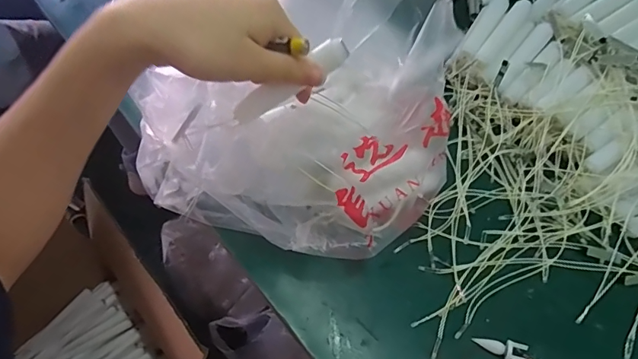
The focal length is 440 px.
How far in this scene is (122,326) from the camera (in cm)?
104.4

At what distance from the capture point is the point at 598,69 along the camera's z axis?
44.0 cm

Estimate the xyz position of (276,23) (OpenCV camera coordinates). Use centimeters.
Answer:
(-2.7, -9.6, 27.8)

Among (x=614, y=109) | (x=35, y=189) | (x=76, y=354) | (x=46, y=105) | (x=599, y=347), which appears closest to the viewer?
(x=46, y=105)

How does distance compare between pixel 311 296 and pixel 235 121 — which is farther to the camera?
pixel 311 296

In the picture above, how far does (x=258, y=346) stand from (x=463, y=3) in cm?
78.6

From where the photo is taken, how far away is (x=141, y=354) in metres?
1.010

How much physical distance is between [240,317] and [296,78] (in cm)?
83.9

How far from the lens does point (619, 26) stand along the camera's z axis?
462 millimetres

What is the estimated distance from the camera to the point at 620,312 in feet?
1.205

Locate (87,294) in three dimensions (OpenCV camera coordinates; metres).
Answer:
(-0.547, 0.274, 1.034)

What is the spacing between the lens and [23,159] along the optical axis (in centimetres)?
27.3

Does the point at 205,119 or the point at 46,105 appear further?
the point at 205,119

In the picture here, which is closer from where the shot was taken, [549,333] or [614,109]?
[549,333]

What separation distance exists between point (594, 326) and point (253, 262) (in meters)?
0.286

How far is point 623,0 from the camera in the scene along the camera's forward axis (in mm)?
487

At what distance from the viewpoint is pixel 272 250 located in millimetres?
385

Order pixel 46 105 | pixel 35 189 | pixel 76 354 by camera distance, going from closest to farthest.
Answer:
pixel 46 105
pixel 35 189
pixel 76 354

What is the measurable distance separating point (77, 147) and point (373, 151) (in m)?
0.214

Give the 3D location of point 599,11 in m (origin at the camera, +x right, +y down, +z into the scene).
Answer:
(0.296, -0.177, 0.479)

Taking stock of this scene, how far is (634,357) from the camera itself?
34.8 cm

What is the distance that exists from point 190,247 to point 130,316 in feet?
0.697

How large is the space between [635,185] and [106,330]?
1084 millimetres
